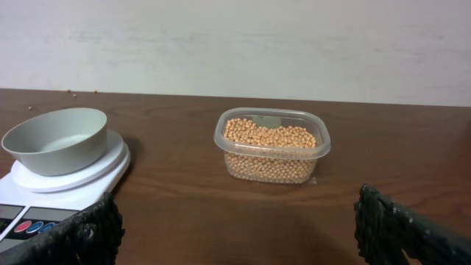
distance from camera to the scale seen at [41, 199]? 0.289 m
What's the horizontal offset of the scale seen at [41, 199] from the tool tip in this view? left 0.235 m
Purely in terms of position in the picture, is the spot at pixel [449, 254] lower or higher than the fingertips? lower
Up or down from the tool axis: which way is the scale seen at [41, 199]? down
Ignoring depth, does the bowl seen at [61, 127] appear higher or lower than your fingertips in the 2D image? higher
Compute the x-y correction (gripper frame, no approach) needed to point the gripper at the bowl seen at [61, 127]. left 0.262 m, down 0.073 m
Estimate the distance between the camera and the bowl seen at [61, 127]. 0.359 m
